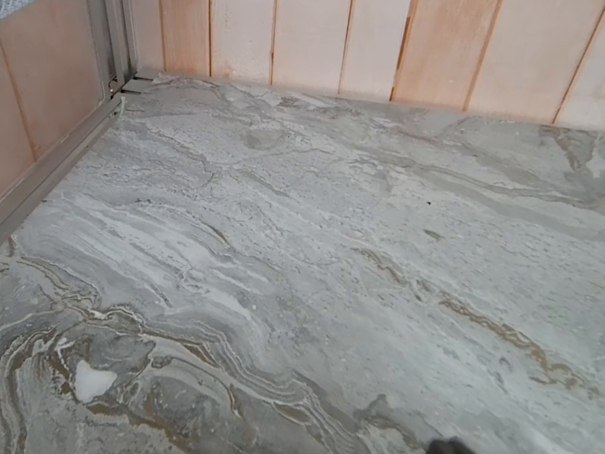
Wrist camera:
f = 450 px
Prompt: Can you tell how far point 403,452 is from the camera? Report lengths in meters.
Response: About 0.206 m.

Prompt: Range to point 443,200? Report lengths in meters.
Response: Estimated at 0.331 m.

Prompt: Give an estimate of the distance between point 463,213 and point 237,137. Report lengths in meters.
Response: ~0.172 m

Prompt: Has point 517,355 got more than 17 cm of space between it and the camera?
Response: Yes

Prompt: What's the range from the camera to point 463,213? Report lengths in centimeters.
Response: I'd estimate 32.3 cm.

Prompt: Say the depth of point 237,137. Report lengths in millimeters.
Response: Roughly 368 mm.

